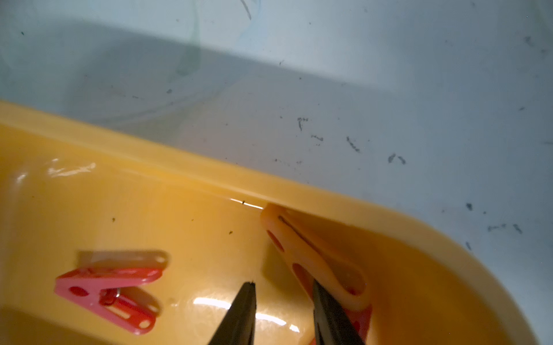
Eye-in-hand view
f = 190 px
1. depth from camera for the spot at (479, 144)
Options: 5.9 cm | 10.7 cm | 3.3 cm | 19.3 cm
10.7 cm
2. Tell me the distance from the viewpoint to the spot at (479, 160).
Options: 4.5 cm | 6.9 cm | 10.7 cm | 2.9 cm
10.7 cm
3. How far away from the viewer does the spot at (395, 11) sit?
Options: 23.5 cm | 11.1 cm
11.1 cm
